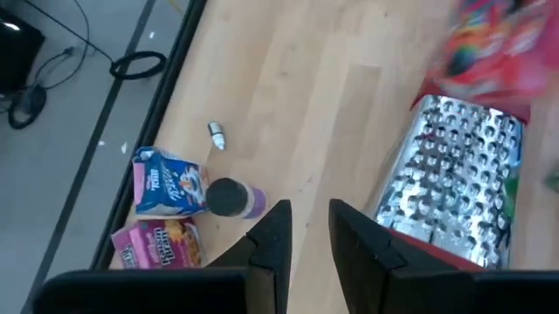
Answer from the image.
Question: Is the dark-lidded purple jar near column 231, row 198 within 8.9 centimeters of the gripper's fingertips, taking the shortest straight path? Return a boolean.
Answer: false

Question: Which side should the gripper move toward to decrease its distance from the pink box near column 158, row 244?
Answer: left

